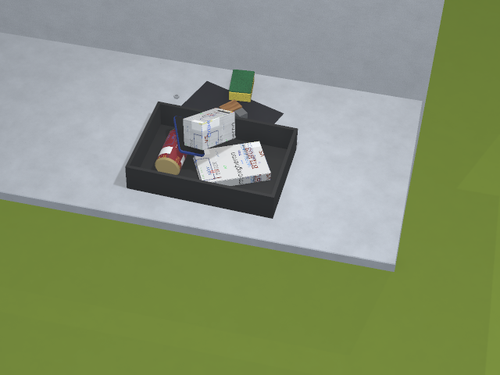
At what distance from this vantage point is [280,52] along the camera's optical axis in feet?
10.572

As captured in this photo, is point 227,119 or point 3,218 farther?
point 3,218

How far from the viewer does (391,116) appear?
290.9cm

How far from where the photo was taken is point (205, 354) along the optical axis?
348.3cm

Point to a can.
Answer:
[170, 156]

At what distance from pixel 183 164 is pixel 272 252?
3.675 ft

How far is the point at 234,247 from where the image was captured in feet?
12.519

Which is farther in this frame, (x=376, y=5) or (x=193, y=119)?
(x=376, y=5)

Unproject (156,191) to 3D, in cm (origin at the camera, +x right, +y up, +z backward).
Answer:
(-23.4, -1.1, -266.9)

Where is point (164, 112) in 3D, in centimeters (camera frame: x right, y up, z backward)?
(-22.7, 20.0, -282.3)

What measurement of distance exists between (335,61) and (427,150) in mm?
1122

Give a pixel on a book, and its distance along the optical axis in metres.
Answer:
(233, 165), 2.718 metres

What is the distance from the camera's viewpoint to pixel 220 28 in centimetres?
320.9

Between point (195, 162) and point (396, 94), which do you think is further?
point (396, 94)

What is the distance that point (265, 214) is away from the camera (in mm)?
2624

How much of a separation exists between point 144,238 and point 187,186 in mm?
1243

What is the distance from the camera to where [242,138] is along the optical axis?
9.241ft

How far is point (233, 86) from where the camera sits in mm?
2925

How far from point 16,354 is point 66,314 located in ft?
0.718
